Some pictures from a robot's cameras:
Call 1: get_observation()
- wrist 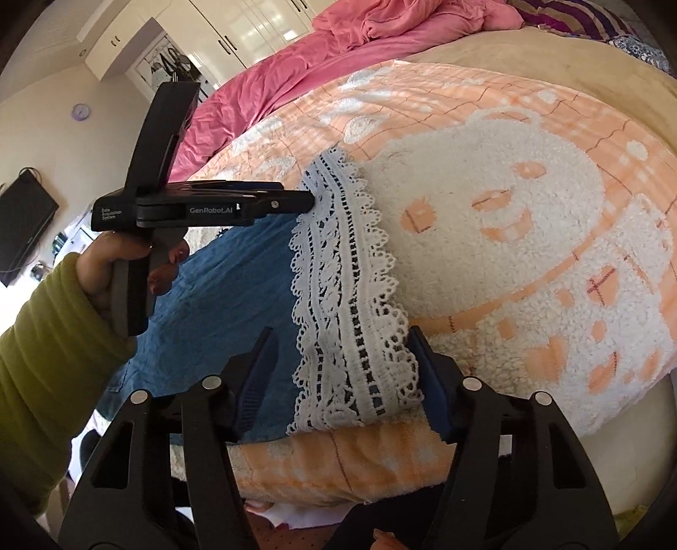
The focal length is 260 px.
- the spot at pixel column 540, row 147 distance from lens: 14 cm.
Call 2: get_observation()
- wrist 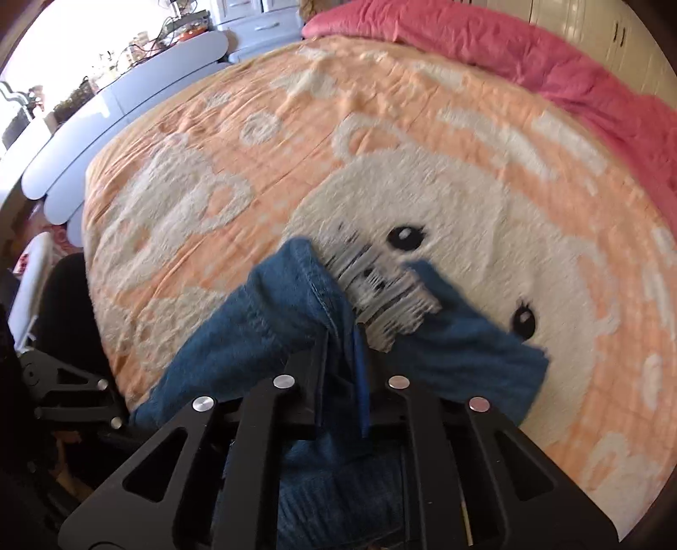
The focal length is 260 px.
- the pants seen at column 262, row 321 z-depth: 12 cm.
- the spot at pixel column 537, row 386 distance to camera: 11 cm.
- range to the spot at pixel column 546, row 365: 11 cm.
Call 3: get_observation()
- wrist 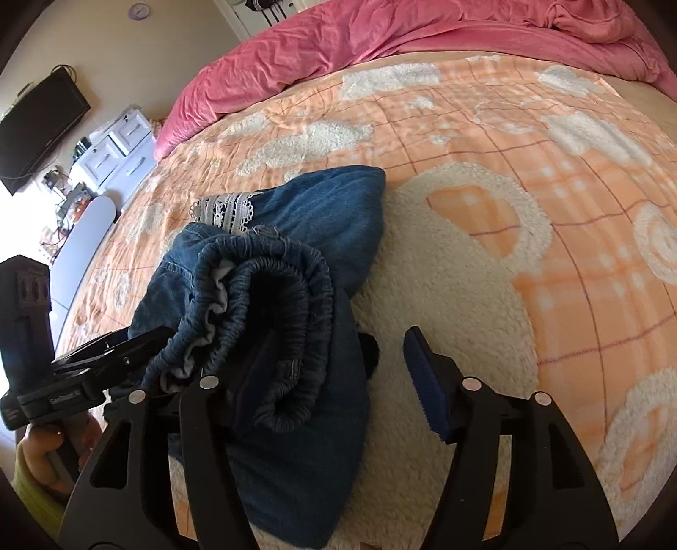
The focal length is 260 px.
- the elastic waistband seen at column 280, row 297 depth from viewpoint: 11 cm.
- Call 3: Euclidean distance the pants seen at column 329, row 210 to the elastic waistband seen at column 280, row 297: 7 cm.
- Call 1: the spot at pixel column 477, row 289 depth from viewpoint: 11 cm.
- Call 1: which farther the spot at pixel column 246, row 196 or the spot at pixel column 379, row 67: The spot at pixel column 379, row 67.
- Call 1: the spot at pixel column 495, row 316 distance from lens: 10 cm.
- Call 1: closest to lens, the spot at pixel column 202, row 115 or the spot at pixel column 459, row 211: The spot at pixel column 459, row 211.
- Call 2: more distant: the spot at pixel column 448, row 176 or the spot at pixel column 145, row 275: The spot at pixel column 448, row 176.
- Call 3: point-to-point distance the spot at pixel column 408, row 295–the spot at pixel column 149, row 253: 33 cm.
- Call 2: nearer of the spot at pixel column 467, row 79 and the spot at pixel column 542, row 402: The spot at pixel column 542, row 402.
